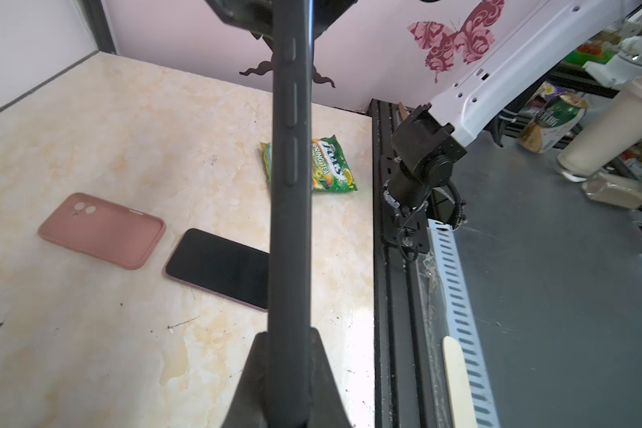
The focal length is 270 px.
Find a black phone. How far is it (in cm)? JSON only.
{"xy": [211, 262], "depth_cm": 35.5}
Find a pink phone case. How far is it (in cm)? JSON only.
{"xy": [92, 226], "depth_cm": 37.6}
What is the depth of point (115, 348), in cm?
28.9
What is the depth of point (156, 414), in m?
0.260
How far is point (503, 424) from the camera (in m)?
0.286
